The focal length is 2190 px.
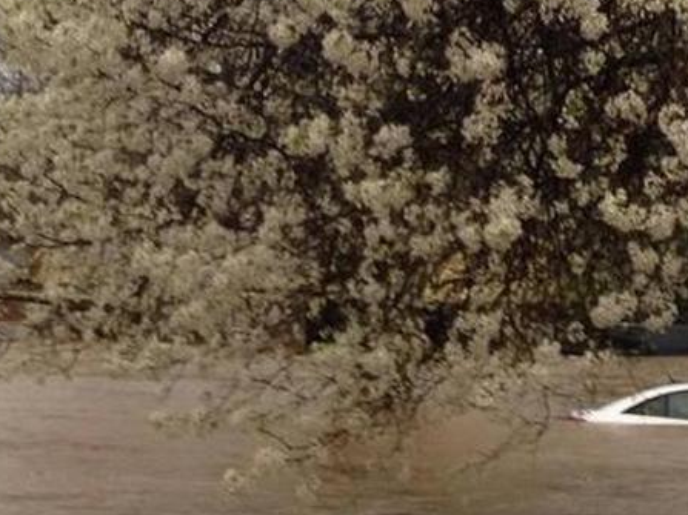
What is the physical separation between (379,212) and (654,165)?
1232 millimetres

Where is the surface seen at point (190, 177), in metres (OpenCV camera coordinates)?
(-0.75, -0.39, 10.73)

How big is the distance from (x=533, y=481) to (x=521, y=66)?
39.0 feet

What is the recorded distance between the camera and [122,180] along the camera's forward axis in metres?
11.2

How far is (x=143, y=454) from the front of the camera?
2458 cm

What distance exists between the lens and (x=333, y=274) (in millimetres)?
10408

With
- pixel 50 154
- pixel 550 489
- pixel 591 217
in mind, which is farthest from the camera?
pixel 550 489

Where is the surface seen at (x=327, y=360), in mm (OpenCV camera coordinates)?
(-81, 492, 10460)

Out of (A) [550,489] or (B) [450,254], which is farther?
(A) [550,489]

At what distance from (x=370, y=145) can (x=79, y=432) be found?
1934 centimetres

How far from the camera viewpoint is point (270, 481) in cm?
1896

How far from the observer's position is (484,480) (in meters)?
20.7

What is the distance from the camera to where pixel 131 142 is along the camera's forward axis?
10.8m

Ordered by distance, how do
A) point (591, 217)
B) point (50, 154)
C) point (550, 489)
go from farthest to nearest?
1. point (550, 489)
2. point (50, 154)
3. point (591, 217)

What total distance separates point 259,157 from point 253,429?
5.49 feet

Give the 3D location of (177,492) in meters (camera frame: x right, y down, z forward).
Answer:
(-1.51, 2.15, 20.04)

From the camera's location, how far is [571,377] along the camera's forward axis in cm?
1087

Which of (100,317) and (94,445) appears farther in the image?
(94,445)

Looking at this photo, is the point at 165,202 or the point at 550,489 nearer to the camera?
the point at 165,202

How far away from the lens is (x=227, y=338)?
10.8 m

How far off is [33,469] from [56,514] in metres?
4.67

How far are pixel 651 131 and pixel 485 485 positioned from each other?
11.3m

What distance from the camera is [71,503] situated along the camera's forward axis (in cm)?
1926
